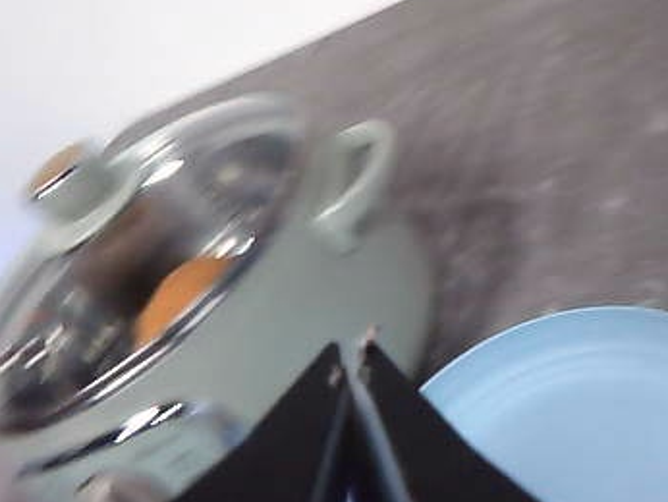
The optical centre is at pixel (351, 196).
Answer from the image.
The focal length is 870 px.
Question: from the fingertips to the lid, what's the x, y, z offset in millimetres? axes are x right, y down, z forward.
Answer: (-123, -11, 418)

